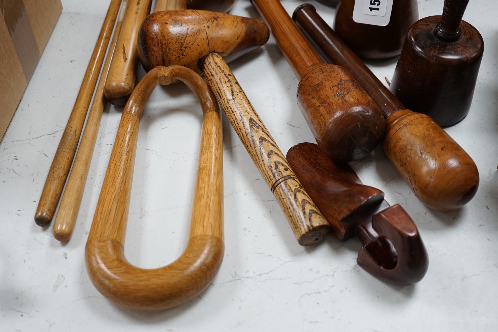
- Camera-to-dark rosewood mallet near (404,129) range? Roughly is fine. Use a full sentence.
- The distance from the camera to the dark rosewood mallet near (404,129) is 29 in.
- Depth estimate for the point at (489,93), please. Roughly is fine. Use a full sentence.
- The range from the camera to the point at (489,93) is 34 in.
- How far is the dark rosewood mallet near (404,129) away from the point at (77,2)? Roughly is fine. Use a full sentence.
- The direct distance between the dark rosewood mallet near (404,129) and the point at (77,2) works out to 22 in.
